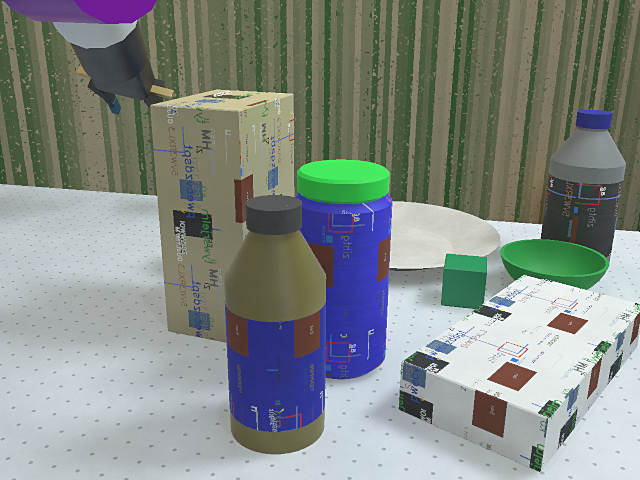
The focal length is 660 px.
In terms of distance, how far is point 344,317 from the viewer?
0.422 meters

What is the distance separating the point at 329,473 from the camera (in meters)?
0.356

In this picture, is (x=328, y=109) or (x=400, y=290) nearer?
(x=400, y=290)

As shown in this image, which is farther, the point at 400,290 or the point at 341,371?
the point at 400,290

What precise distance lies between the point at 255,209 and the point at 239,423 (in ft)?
0.411

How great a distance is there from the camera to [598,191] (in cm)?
59.4

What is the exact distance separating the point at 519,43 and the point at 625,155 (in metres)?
0.825

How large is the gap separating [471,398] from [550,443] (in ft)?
0.155

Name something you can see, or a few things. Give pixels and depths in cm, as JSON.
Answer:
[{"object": "box", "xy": [212, 191], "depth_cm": 45.3}, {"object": "bottle", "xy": [275, 331], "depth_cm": 34.4}]

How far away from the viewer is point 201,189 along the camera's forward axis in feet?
1.496

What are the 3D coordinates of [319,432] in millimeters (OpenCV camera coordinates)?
(0, 112, 383)

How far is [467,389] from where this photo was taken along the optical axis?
373mm

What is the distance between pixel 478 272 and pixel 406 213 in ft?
0.752

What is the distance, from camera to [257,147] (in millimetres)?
461

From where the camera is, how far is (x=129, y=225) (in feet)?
2.457

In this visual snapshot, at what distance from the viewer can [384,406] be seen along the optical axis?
41.5cm

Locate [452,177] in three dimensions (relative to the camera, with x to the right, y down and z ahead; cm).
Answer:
(62.7, -29.6, 312.3)

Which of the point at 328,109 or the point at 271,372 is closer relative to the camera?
the point at 271,372
